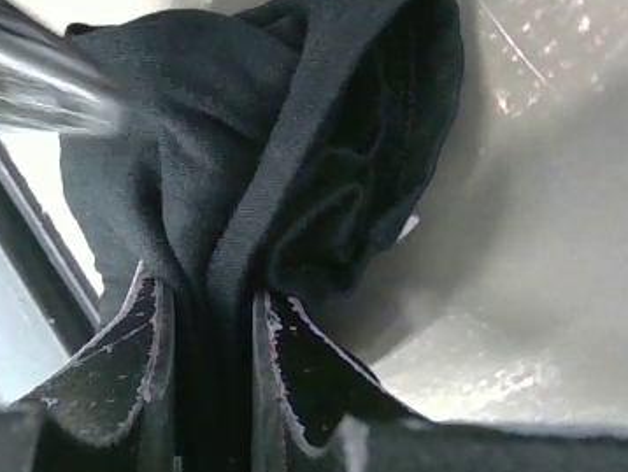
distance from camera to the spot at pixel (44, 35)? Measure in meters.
Roughly 0.09 m from the viewpoint.
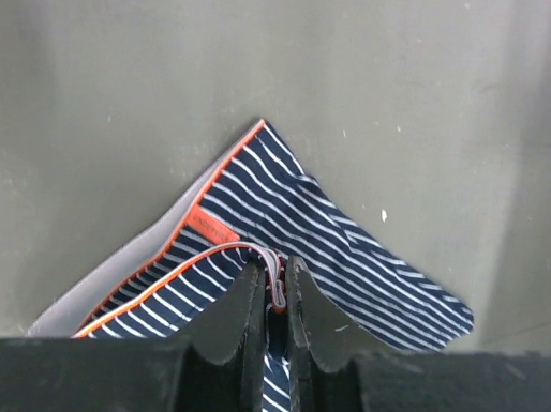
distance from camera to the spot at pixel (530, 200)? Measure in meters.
Roughly 0.31 m from the viewpoint.
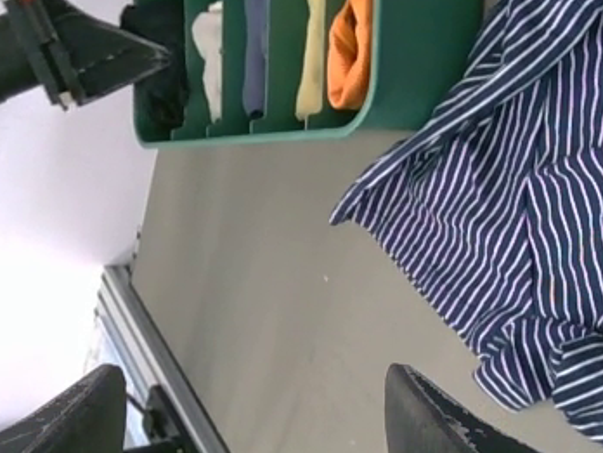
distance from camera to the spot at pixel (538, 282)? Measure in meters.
Roughly 0.35 m from the viewpoint.
